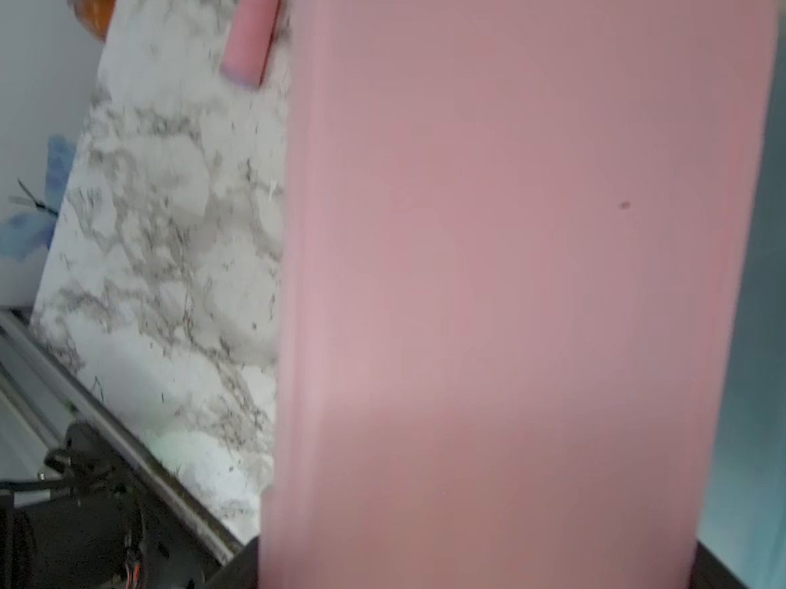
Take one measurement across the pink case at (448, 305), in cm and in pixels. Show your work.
Actual size ≈ 6.7 cm
Endpoints: (283, 296), (731, 323)
Apparent size = √((731 - 283)² + (323 - 296)²) = 449 px
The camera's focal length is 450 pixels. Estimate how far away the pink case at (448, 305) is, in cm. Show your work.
Depth = focal length × actual size / apparent size = 450 × 6.7 / 449 = 6.7 cm
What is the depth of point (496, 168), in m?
0.063
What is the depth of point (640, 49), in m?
0.063
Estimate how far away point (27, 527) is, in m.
0.265
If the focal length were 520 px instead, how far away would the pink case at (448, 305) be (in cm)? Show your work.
Depth = focal length × actual size / apparent size = 520 × 6.7 / 449 = 7.8 cm
